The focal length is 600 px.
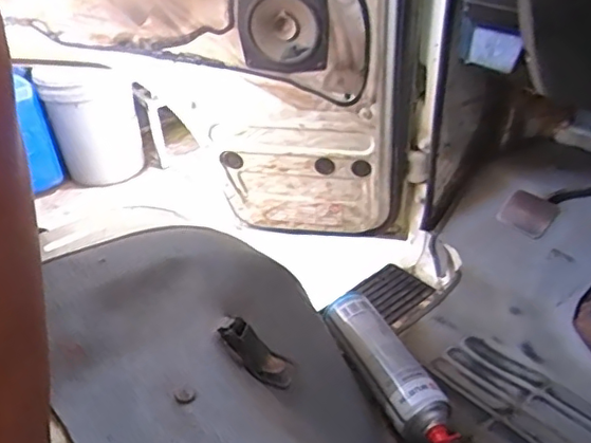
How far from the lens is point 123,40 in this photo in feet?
2.828

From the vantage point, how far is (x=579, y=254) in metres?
0.781

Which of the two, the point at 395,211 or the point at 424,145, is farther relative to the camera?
the point at 395,211

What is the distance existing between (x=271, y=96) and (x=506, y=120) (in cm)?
34.3

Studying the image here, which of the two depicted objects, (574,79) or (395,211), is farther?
(395,211)

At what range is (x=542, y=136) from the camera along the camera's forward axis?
92.3 centimetres

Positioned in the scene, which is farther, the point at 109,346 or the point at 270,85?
the point at 270,85

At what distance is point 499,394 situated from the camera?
2.291 ft

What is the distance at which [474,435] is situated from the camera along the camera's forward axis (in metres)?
0.649

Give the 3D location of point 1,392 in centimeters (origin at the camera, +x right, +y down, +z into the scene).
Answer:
(-11.6, 6.8, 23.9)

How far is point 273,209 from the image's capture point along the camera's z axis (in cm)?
100.9

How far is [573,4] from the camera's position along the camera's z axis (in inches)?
12.25

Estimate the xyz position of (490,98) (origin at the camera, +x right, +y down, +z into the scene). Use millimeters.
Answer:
(265, -167, 814)

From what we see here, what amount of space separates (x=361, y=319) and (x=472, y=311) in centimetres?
17.4

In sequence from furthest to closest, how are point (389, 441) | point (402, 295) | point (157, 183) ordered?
point (157, 183), point (402, 295), point (389, 441)

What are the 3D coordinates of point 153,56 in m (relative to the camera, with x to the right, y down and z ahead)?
(-0.204, -0.238, 0.873)

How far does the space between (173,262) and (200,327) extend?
0.219 feet

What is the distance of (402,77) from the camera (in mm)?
809

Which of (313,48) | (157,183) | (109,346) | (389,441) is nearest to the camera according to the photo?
(109,346)

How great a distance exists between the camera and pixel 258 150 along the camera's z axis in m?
0.936

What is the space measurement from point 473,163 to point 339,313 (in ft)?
1.114

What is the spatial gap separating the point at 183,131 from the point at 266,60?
1.350 meters

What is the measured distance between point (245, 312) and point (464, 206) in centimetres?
50.7
